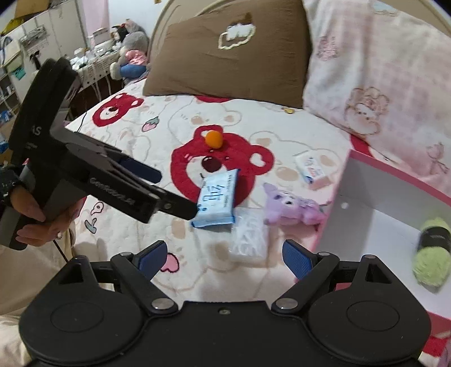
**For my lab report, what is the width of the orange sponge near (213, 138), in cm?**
It's about 4.2cm across.

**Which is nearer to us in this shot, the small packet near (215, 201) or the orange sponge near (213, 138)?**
The small packet, it seems.

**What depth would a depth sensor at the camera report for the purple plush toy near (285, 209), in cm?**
The depth is 30.5cm.

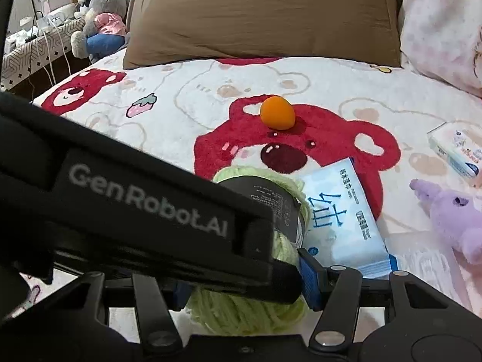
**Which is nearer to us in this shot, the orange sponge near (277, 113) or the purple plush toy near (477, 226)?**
The purple plush toy, it seems.

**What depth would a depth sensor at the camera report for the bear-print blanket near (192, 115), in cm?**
The depth is 39.1cm.

